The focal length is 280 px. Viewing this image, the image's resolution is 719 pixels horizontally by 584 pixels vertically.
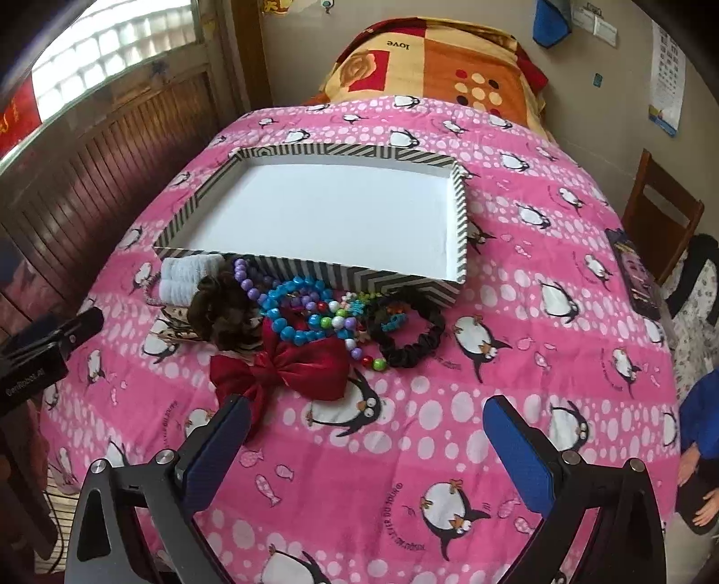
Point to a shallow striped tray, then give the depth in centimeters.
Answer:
(396,282), 21.5 centimeters

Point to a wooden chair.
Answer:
[661,220]

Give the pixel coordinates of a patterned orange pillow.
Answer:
(432, 59)

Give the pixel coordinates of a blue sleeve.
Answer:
[701, 413]

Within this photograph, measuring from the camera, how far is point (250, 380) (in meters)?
0.187

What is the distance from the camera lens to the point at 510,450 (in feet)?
0.263

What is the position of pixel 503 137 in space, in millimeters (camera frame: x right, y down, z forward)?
(266, -341, 389)

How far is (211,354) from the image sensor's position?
0.706 feet

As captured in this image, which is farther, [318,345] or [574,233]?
[574,233]

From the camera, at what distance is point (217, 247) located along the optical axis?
0.279 meters

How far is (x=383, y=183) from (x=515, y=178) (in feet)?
0.714

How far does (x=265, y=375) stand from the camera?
189 mm

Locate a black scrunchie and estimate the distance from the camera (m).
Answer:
[411, 330], 0.223 m

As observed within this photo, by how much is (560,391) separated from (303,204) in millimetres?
339

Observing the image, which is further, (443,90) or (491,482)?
(443,90)

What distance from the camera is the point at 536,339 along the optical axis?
215 millimetres

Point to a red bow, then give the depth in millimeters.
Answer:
(292, 366), 195 millimeters

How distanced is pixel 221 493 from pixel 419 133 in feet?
1.794

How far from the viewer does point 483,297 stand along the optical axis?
0.788ft

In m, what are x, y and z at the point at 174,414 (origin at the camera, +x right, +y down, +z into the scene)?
(-0.159, 0.081, 0.186)

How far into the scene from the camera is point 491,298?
0.785ft

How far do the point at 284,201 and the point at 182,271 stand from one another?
0.163 m

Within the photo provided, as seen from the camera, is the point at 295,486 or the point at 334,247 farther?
the point at 334,247
